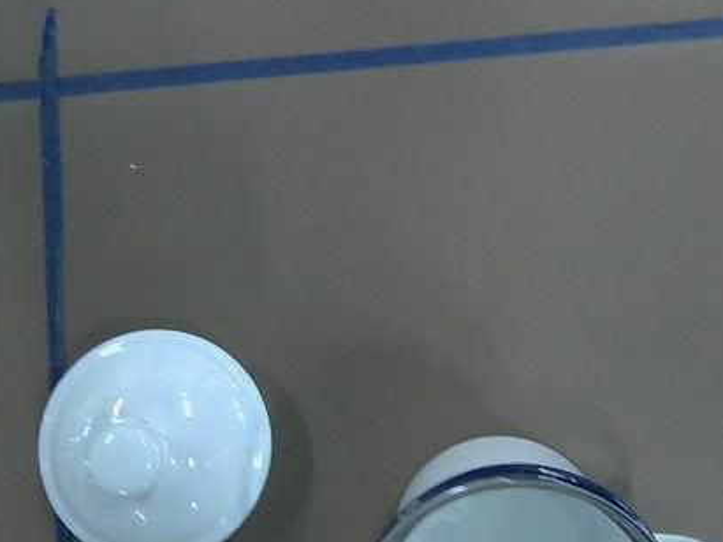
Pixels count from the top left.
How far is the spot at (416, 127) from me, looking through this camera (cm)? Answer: 39.2 centimeters.
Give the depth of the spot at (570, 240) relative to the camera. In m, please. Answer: 0.382 meters.
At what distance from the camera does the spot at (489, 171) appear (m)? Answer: 0.387 meters.
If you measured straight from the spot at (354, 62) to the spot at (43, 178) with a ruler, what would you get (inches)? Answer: 6.4 inches.
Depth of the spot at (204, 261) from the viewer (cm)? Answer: 40.1 centimeters.
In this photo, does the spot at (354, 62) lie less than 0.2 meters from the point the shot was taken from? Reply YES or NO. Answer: NO.
